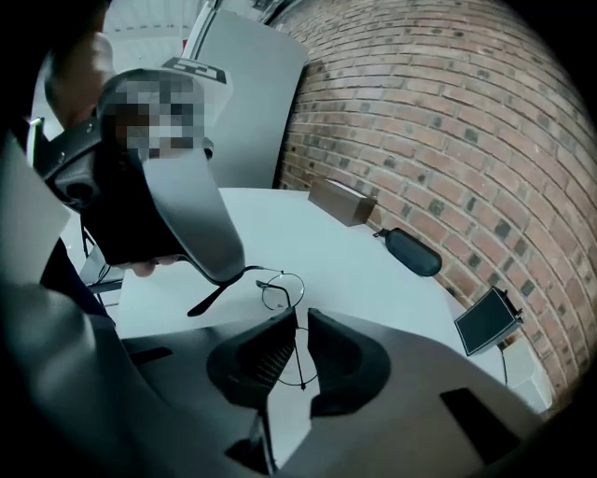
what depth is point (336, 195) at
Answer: 16.5 inches
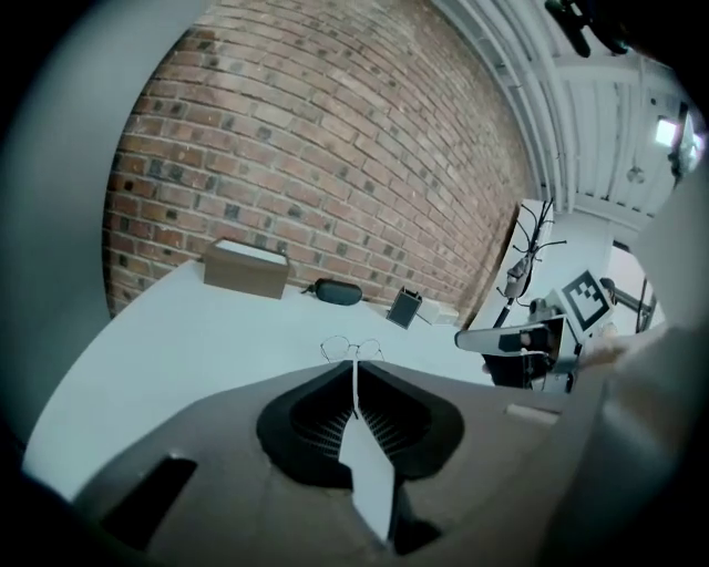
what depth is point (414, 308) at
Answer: 21.7 inches
